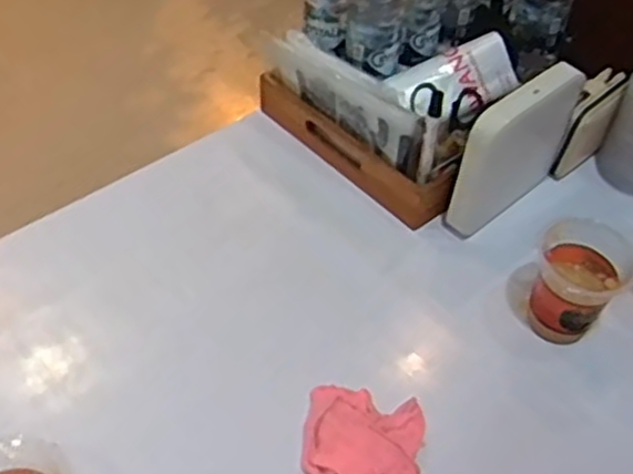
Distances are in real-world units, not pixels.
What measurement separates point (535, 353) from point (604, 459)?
0.374ft

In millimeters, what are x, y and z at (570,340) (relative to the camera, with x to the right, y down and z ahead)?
(240, 98, 728)

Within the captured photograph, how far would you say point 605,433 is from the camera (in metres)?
0.690

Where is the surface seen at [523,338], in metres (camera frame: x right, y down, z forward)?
(0.202, 0.099, 0.753)

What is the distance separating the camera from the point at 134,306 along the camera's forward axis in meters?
0.758

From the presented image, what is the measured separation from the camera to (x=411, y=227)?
0.843 metres

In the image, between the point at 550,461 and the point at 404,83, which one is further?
the point at 404,83

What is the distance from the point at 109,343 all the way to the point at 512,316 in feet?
1.276

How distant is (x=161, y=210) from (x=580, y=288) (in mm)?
444

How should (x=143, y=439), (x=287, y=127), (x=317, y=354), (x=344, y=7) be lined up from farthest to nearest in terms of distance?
(x=287, y=127) → (x=344, y=7) → (x=317, y=354) → (x=143, y=439)

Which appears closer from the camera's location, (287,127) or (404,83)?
(404,83)

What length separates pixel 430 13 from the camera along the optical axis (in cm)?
85.3

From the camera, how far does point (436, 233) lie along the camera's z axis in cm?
83.6

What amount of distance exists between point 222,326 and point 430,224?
0.831 feet

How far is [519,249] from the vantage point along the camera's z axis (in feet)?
2.728

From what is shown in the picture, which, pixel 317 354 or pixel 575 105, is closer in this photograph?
pixel 317 354

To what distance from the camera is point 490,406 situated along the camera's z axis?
70.2 cm

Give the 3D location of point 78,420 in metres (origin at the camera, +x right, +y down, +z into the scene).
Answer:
(-0.199, 0.153, 0.655)

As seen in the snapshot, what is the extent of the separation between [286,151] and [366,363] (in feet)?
0.992

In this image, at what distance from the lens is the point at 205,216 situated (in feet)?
2.779

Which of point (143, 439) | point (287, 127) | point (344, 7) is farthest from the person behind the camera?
point (287, 127)

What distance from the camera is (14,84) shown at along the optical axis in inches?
95.34

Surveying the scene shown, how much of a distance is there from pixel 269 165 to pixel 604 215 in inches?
15.62
